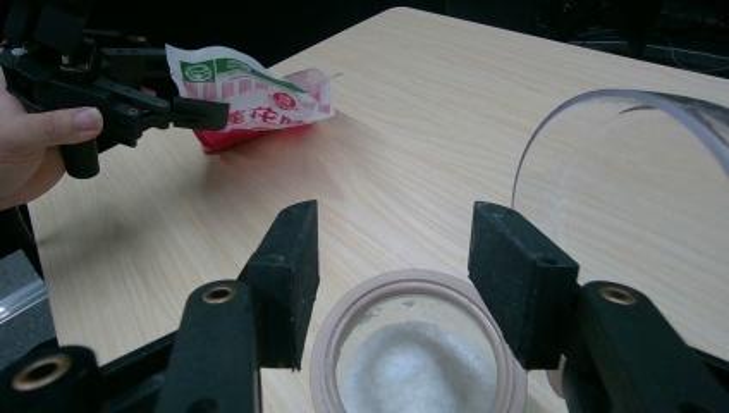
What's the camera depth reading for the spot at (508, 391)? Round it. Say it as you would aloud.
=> Thirteen centimetres.
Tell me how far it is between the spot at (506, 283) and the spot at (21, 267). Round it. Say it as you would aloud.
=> One hundred sixty-five centimetres.
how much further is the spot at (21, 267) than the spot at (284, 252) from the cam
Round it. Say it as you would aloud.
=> One hundred sixteen centimetres.
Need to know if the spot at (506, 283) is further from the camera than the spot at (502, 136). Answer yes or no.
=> No.
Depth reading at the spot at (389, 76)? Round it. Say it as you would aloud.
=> Forty-seven centimetres.
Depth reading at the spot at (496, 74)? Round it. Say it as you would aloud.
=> Forty-four centimetres.
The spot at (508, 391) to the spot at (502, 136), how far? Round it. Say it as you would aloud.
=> Twenty-eight centimetres.
